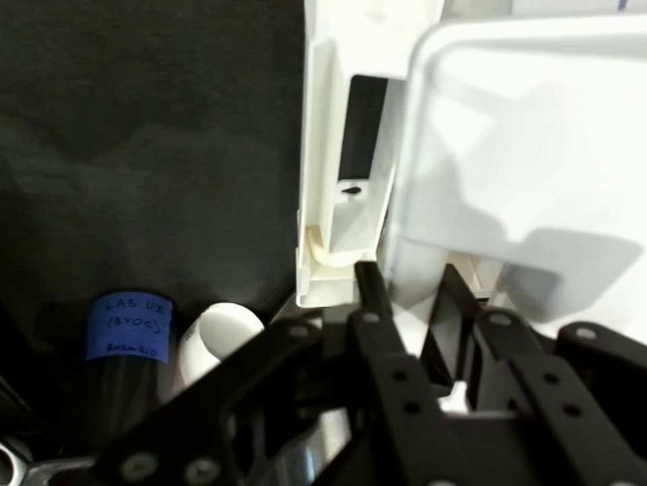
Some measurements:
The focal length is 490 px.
[INFO] camera-to-spot at (227, 450) distance: 8 cm
[INFO] the lid at pixel (533, 148) camera distance: 11 cm
[INFO] estimated 3D distance, the blue-labelled container at pixel (129, 327) to the white roll at pixel (227, 331): 7 cm
[INFO] est. distance the spot at (242, 285) to the lid at pixel (533, 148): 27 cm
[INFO] the white roll at pixel (227, 331) depth: 37 cm
[INFO] farther object (the blue-labelled container at pixel (129, 327) | the spot at (32, 187)): The blue-labelled container at pixel (129, 327)
[INFO] measured depth of the spot at (170, 388): 36 cm
